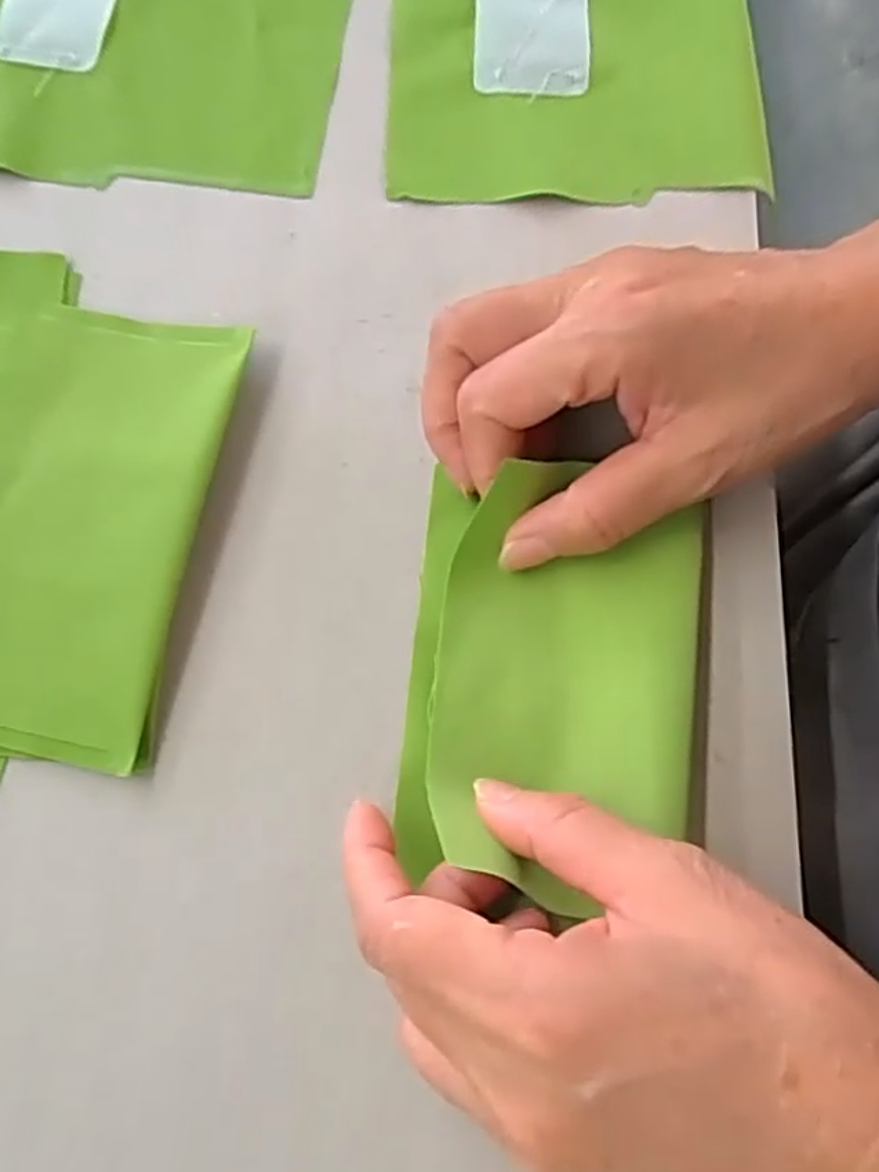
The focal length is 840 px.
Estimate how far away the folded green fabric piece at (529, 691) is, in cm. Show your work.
Edge pixels: (581, 461), (532, 904)
Physical size ≈ 13.2 cm
Apparent size = √((581 - 532)² + (904 - 461)²) = 446 px
Depth = focal length · physical size / apparent size = 840 · 13.2 / 446 = 24.9 cm
